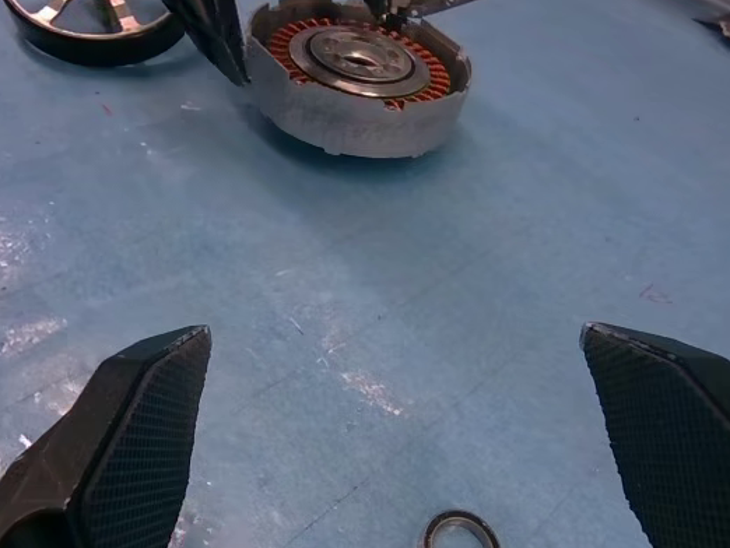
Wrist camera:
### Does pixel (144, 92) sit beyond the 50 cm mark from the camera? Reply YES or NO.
NO

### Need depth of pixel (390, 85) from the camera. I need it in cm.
23.3 cm

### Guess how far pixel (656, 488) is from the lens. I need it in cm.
8.3 cm

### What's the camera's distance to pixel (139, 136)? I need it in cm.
21.9 cm

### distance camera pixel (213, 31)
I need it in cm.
19.3 cm

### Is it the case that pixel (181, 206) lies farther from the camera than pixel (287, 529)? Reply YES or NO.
YES

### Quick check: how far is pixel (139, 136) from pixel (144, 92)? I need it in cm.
3.3 cm

